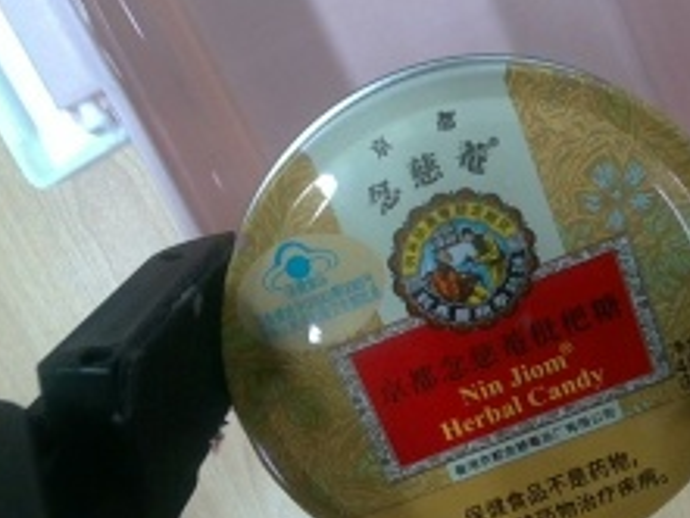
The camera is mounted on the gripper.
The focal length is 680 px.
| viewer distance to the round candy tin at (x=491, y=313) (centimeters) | 8 |
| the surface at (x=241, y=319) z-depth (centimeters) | 8 |
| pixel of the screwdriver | no screwdriver in this image |
